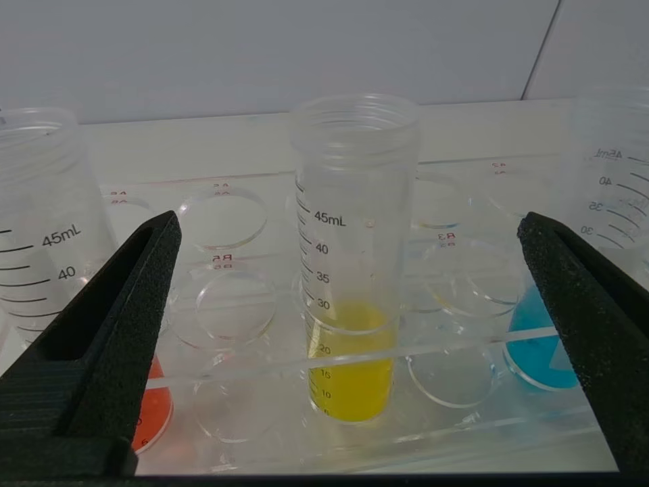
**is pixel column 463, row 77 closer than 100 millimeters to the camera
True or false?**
false

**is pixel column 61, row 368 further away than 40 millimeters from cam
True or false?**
true

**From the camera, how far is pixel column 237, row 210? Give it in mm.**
Pixel column 237, row 210 is at a depth of 265 millimeters.

